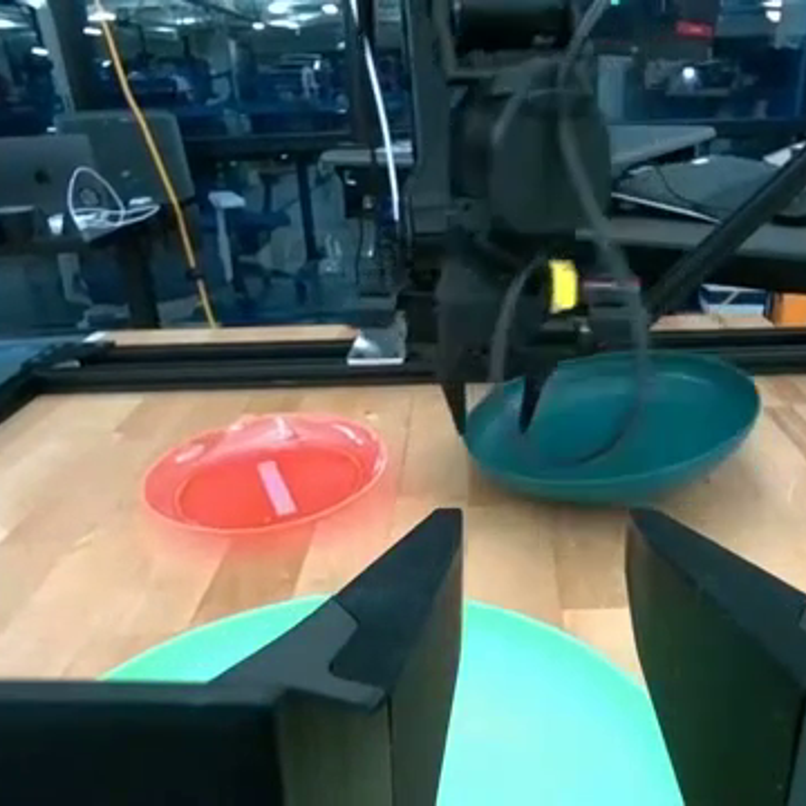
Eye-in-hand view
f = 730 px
[INFO] jaw alignment to the light green plate seen at x=554, y=737: Right by 2.1 cm and down by 16.1 cm
[INFO] forward gap from the jaw tips along the gripper's axis to the light green plate seen at x=554, y=737: 12.5 cm
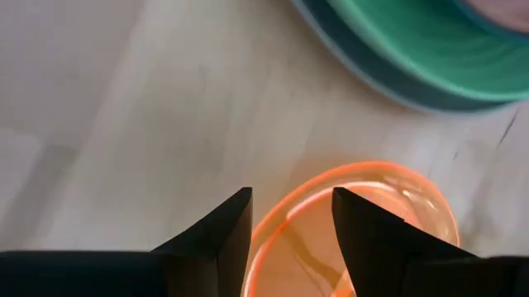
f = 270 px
[INFO] jaw alignment to the light green plate seen at x=480, y=57: Right by 12.0 cm and up by 5.4 cm
[INFO] forward gap from the jaw tips along the gripper's axis to the light green plate seen at x=480, y=57: 7.6 cm
